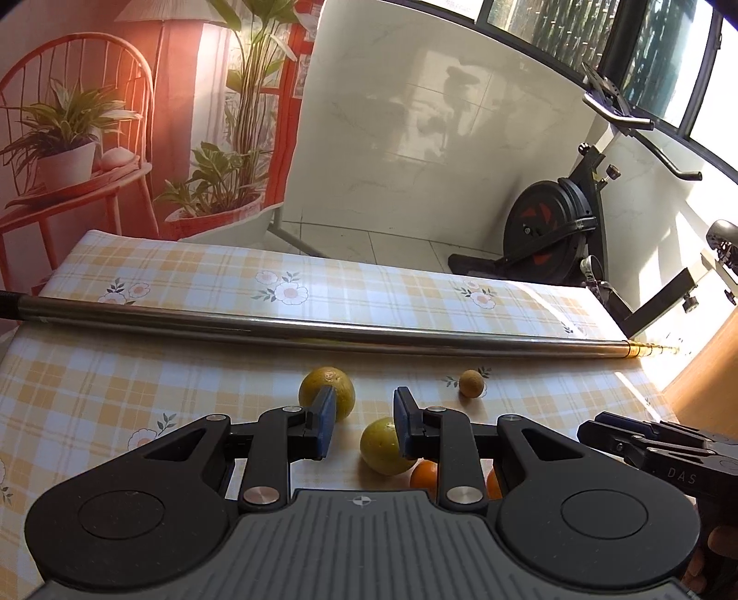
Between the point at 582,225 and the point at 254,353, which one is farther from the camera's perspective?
the point at 582,225

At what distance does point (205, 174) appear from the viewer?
80.8 centimetres

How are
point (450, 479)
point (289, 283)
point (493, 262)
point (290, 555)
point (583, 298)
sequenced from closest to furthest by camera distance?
point (290, 555) < point (450, 479) < point (289, 283) < point (583, 298) < point (493, 262)

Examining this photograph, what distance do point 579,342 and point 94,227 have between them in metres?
0.96

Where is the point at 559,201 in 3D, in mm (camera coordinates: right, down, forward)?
(736, -414, 1085)

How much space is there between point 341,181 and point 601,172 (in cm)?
100.5

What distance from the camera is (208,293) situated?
35.6 cm

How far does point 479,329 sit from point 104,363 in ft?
1.40

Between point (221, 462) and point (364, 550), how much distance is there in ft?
0.17

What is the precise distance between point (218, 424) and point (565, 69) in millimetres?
1708

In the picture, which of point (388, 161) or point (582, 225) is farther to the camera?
point (388, 161)

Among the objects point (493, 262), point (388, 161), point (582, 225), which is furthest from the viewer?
point (493, 262)

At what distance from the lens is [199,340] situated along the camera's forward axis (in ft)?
0.98

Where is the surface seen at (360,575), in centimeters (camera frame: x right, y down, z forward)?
(0.0, 3.9, 4.0)

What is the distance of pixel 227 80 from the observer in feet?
2.19

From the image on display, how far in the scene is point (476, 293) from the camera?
484mm

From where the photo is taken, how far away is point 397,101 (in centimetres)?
111.3

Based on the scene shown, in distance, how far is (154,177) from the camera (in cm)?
68.3

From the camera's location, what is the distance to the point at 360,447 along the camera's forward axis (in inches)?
9.89

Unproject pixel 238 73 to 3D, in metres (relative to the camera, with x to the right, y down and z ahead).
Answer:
(-0.314, -0.606, 0.677)

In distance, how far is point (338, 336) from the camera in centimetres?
32.7

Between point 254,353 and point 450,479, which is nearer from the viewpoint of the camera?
point 450,479

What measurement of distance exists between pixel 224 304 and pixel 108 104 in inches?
22.56
